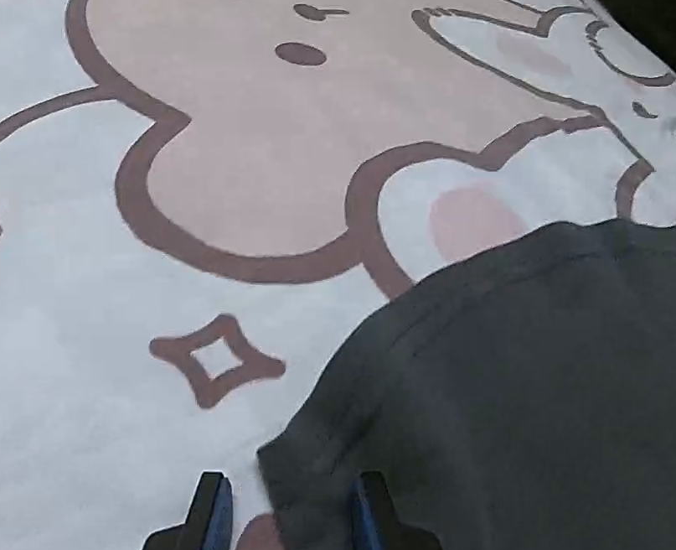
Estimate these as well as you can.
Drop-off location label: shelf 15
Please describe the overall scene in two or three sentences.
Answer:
A pale surface printed with cartoon figures in pink, white and brown fills most of the view, along with a four-pointed star outline. A dark grey piece of fabric lies over the lower right part of it. Two dark gripper jaws with blue inner sides are visible at the bottom edge.
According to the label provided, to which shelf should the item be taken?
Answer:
The item should be taken to shelf 15.
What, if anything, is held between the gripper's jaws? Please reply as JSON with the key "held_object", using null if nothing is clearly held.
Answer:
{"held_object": null}
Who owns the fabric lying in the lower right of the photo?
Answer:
The photo cannot show that.
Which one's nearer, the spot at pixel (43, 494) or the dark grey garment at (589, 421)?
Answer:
The spot at pixel (43, 494).
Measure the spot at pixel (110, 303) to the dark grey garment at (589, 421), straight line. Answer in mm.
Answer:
Approx. 149 mm.
